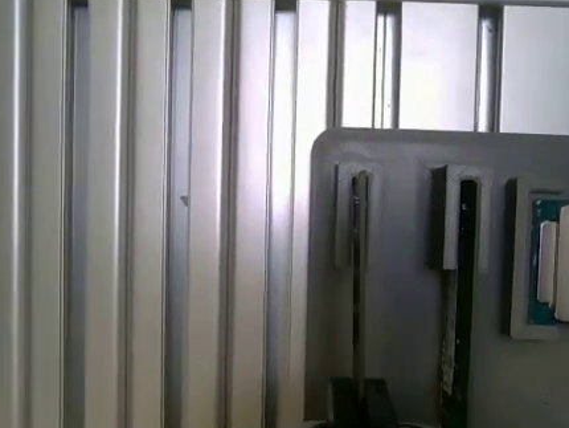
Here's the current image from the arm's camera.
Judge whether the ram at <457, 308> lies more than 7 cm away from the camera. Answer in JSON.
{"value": true}
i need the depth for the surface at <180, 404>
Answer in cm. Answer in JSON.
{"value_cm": 20.8}
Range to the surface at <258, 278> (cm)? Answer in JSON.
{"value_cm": 20.5}
